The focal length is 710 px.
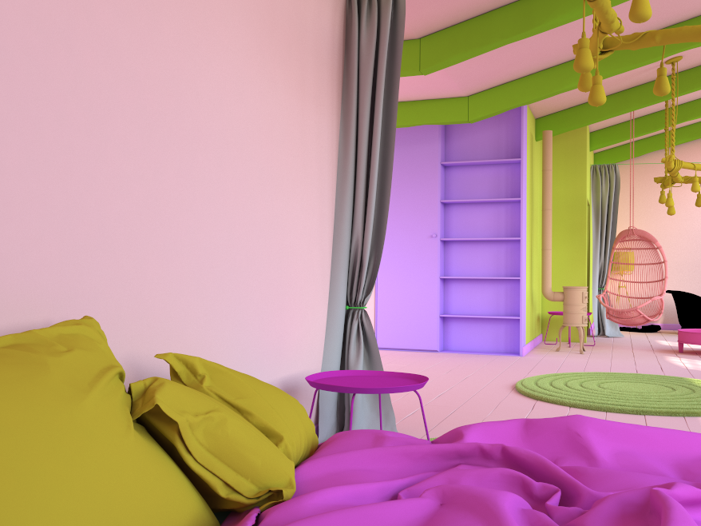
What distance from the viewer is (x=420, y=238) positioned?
28.9ft

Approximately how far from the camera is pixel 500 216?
28.5ft

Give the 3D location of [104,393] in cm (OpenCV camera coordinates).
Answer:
(-58, 31, 167)

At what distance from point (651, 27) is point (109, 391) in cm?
693

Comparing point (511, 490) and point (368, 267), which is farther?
point (368, 267)

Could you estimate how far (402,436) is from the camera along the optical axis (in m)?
2.47

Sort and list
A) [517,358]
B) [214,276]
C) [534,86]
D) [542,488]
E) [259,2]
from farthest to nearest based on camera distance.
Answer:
[517,358] → [534,86] → [259,2] → [214,276] → [542,488]

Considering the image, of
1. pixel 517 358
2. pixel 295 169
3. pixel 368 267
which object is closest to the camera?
pixel 295 169

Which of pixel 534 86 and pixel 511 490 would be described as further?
pixel 534 86

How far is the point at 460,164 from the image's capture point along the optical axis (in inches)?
345

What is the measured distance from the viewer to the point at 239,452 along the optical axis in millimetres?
1872

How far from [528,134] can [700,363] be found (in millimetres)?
3331

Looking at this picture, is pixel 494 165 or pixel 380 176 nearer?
pixel 380 176

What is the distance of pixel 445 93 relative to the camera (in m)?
7.73

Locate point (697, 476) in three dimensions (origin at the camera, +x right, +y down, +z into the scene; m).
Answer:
(1.03, 0.63, 2.09)

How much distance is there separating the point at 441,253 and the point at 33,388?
7518mm

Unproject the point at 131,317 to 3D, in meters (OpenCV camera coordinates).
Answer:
(-0.76, 0.19, 2.47)

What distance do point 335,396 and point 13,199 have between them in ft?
7.99

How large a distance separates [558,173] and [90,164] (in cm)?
901

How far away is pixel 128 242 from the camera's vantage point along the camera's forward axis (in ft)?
8.07

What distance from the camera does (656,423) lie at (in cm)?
460

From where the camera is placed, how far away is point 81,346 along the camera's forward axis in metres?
1.82

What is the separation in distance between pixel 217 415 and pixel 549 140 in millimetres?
7930
